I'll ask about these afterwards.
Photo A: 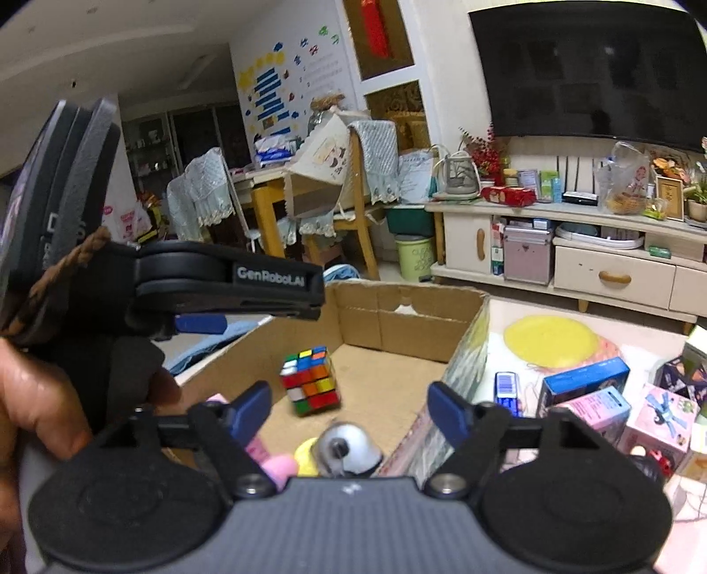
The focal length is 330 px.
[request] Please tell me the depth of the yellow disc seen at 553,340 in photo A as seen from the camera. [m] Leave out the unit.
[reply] 0.369
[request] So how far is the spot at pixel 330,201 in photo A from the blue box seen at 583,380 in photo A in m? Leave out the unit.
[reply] 1.517
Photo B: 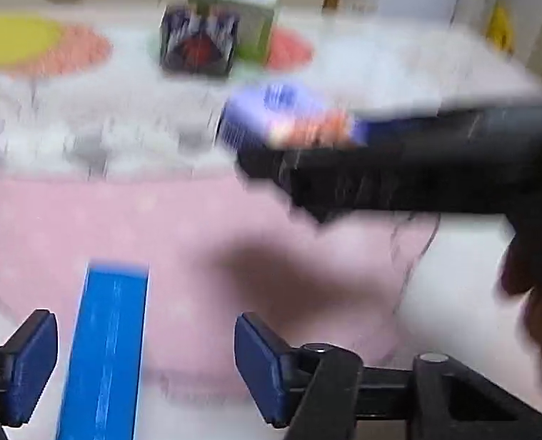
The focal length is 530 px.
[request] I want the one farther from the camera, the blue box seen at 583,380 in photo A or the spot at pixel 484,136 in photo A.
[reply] spot at pixel 484,136 in photo A
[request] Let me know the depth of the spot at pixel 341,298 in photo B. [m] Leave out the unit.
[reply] 0.317
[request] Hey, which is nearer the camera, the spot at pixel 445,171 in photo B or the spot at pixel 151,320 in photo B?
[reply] spot at pixel 445,171 in photo B
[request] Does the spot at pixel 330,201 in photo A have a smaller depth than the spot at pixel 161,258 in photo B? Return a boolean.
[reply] false
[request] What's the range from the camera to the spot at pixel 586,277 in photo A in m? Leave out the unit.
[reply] 1.007
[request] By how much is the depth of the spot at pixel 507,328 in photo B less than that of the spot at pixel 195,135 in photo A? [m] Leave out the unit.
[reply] 3.289
